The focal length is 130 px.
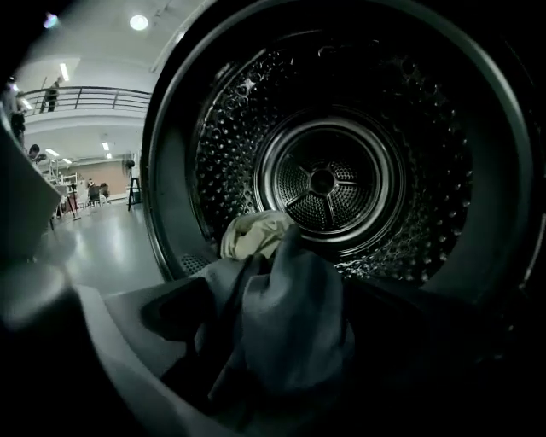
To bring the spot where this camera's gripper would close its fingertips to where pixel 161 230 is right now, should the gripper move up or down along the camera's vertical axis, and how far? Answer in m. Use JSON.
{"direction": "up", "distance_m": 0.030}

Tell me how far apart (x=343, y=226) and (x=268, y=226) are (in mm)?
345

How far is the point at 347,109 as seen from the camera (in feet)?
1.102

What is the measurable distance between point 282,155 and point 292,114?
0.567 ft

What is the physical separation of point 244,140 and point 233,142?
0.050m

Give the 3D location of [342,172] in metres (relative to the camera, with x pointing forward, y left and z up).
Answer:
(0.432, -0.262, 0.164)

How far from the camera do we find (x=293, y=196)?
0.549 metres

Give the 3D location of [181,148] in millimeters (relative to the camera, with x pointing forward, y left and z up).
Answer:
(193, 168, 126)

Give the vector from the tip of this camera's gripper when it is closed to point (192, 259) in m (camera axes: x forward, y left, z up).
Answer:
(0.091, 0.132, -0.021)

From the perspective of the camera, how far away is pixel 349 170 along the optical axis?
418 millimetres

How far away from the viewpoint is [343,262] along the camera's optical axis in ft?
1.433

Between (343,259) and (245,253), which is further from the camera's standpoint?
(343,259)

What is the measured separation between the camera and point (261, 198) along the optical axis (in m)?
0.577

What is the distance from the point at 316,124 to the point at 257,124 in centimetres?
22.7

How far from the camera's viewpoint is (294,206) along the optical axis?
1.819 feet

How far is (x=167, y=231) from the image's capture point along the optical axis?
18.3cm

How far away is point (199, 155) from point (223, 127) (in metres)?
0.117

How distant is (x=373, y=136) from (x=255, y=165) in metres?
0.472

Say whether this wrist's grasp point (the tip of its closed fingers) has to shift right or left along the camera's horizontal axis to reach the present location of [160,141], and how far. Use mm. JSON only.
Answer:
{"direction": "left", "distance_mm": 173}

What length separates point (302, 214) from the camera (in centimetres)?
54.4

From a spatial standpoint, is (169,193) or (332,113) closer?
(169,193)

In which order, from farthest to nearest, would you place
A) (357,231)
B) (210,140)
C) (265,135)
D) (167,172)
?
1. (265,135)
2. (357,231)
3. (210,140)
4. (167,172)

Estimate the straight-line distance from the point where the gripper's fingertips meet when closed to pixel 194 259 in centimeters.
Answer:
16.0

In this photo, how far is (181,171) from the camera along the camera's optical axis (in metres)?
0.205

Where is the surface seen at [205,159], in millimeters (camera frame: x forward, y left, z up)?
(346, 203, 174)

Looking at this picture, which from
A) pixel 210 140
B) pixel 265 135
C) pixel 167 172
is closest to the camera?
pixel 167 172
